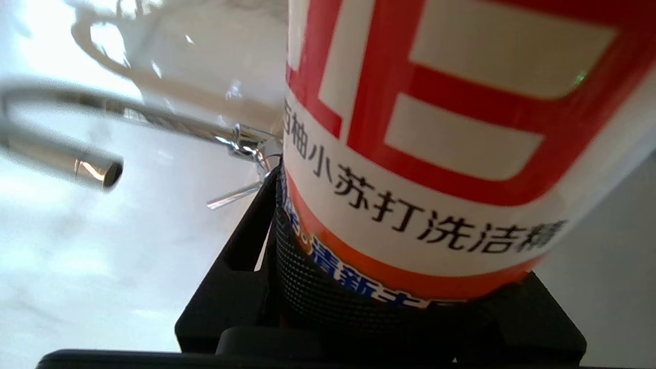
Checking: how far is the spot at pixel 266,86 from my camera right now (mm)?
The camera is 471mm from the spot at pixel 266,86.
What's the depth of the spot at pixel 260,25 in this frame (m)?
0.423m or so.
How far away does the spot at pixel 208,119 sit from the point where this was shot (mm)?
That's 470mm.
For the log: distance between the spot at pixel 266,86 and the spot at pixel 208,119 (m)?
Just about 0.094m.
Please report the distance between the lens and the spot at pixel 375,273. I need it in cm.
The camera is 6.4cm from the spot at pixel 375,273.
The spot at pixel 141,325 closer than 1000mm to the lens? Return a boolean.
true
